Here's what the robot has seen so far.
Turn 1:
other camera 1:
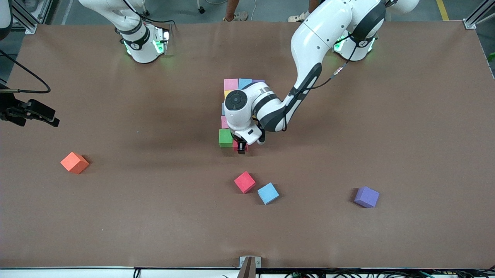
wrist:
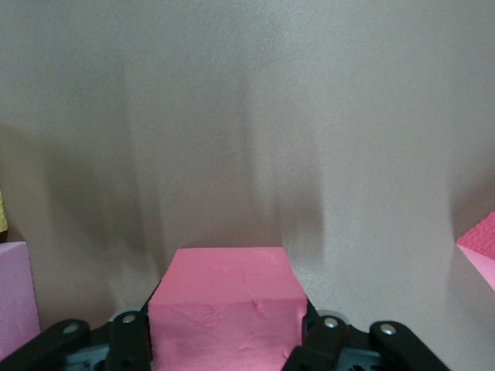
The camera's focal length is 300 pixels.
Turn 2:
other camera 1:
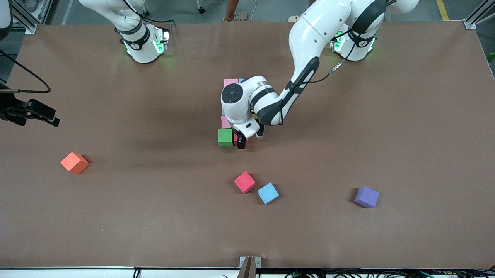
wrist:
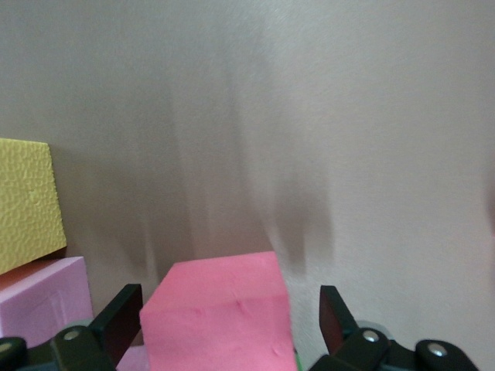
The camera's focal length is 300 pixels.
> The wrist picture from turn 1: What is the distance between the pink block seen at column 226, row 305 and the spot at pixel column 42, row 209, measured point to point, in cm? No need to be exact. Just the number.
12
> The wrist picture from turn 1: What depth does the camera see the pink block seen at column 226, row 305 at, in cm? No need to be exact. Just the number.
11
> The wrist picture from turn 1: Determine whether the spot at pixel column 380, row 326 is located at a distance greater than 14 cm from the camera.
No
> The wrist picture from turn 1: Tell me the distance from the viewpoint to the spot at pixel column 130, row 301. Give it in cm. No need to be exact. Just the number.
17
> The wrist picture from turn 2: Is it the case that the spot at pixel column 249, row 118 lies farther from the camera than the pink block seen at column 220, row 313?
Yes
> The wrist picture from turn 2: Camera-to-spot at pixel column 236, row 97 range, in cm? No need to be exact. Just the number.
17
